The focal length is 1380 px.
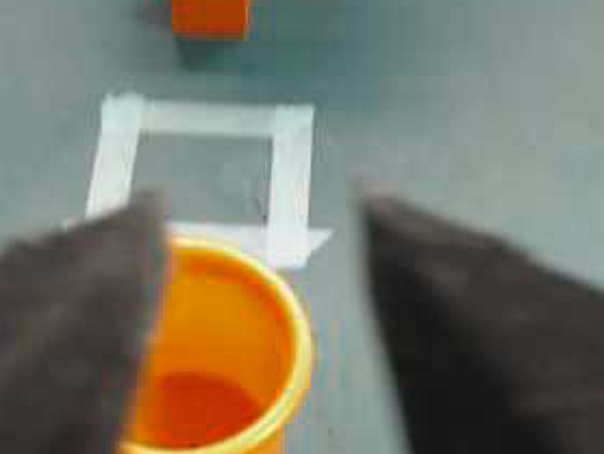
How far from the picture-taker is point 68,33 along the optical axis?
425 millimetres

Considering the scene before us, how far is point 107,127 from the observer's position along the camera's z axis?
398 millimetres

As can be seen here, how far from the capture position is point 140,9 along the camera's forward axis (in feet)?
1.424

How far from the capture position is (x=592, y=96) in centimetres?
41.5

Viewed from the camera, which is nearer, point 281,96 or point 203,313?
point 203,313

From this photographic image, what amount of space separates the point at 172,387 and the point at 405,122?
0.115 metres

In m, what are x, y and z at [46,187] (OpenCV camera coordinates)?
(-0.071, -0.011, 0.382)

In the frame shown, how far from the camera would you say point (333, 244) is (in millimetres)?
375

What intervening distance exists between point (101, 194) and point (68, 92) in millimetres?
43

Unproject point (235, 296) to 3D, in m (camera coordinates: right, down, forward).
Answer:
(-0.015, 0.015, 0.306)

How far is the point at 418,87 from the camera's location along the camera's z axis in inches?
16.35

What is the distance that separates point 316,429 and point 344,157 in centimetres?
8.9

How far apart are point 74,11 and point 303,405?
16.0cm

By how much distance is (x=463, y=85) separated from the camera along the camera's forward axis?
417mm

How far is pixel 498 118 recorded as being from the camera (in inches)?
16.06
